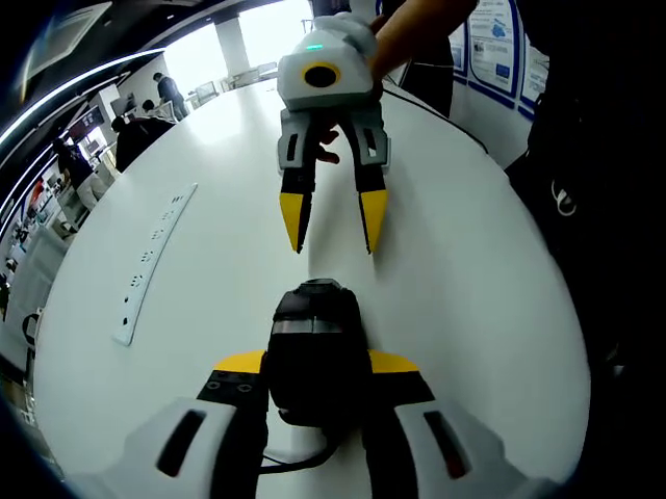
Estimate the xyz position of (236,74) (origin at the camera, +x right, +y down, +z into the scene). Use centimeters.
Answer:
(-207.8, -416.1, 360.2)

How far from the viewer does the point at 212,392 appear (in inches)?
2.49

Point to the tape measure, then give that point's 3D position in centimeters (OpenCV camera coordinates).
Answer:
(315, 353), at (-0.4, 4.1, 8.0)

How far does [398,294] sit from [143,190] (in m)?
0.58

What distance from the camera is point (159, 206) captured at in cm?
32.1

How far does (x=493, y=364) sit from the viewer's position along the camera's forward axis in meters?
0.13

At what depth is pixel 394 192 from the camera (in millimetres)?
261

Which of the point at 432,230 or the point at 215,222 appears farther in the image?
the point at 215,222

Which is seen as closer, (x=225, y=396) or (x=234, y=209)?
(x=225, y=396)

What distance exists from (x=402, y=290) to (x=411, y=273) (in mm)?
20

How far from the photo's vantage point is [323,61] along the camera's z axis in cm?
11.1

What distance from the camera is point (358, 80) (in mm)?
127

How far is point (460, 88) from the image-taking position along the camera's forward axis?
4.457 feet

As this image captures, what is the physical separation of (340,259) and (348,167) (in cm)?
16.2

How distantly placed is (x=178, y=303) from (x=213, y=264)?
6.0 cm

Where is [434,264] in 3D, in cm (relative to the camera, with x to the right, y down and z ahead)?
(10.6, 1.3, 19.3)

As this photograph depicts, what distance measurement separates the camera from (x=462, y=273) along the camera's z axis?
0.18 m

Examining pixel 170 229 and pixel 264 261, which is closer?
pixel 264 261
